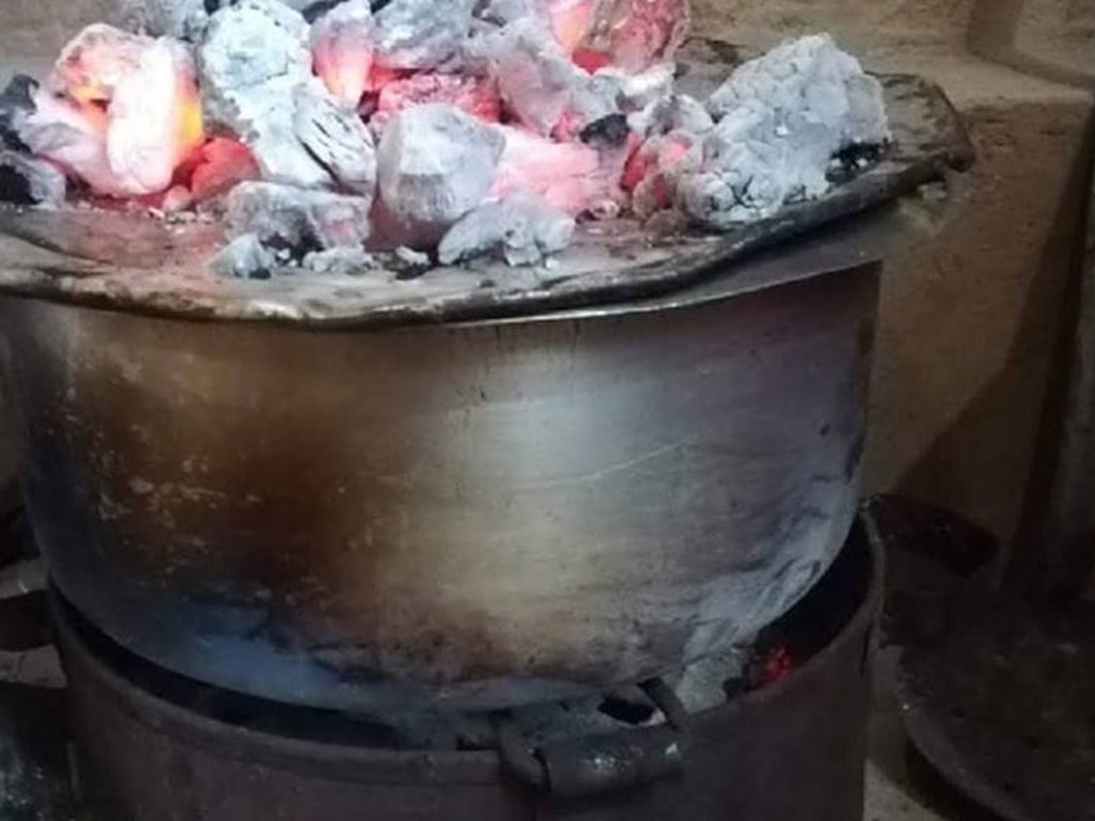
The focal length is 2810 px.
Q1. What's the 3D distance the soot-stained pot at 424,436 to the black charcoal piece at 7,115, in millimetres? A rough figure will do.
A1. Looks like 282 mm.

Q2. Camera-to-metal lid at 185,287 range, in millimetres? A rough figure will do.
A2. Its depth is about 1099 mm.

